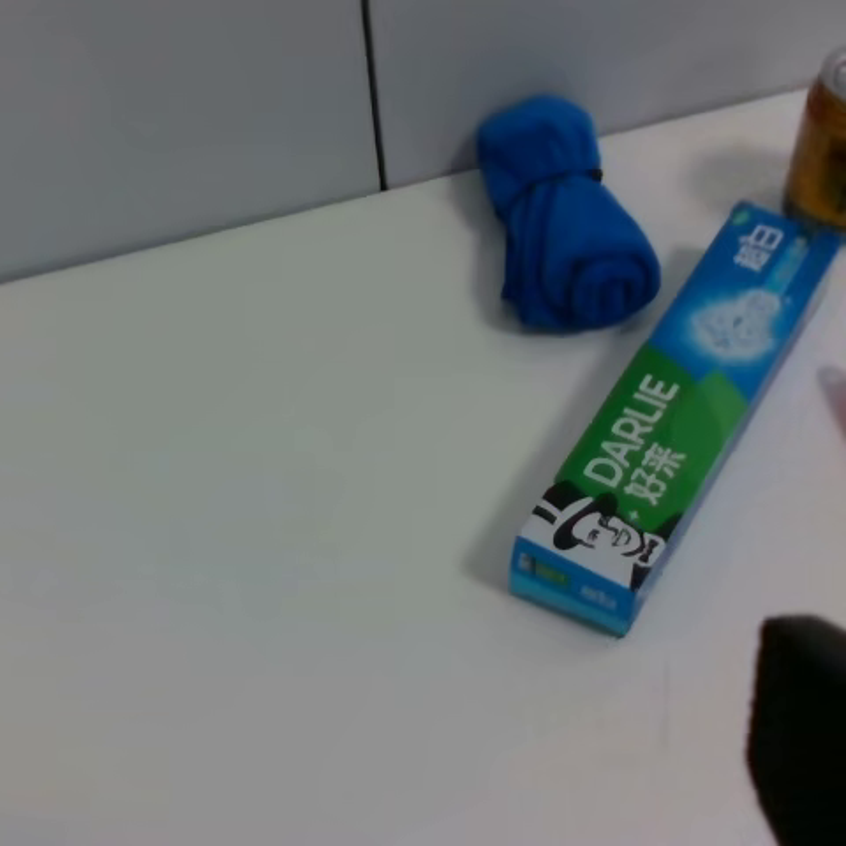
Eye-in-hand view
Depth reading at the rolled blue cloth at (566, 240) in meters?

Maybe 0.548 m.

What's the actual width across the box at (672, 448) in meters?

I'd estimate 0.058 m.

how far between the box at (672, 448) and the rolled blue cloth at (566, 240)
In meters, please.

Best guess: 0.129 m.

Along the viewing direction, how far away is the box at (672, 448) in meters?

Roughly 0.479 m.

